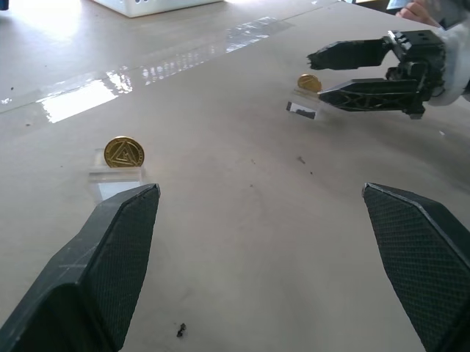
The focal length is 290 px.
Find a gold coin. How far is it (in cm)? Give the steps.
Location: (123, 152)
Opposite edges: (104, 152), (143, 151)
Size in pixels = sqrt((143 - 104)**2 + (152 - 151)**2) = 39 px
Real size ~ 2.3 cm
Depth = focal length * real size / size in pixels = 290 * 2.3 / 39 = 17.1 cm
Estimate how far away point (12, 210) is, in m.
0.16
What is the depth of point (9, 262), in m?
0.14
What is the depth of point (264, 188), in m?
0.21
